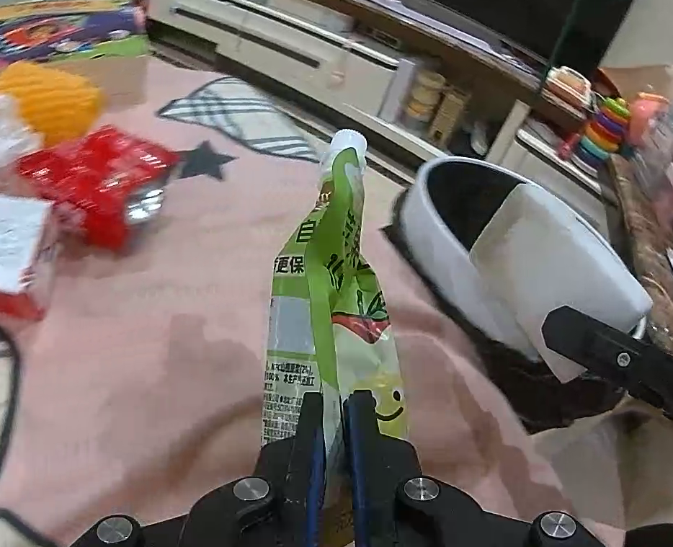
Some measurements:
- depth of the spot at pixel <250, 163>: 11.8 in
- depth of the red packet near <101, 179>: 7.6 in
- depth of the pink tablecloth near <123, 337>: 7.1 in
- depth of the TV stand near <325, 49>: 50.9 in
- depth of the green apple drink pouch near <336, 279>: 5.2 in
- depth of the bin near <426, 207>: 10.3 in
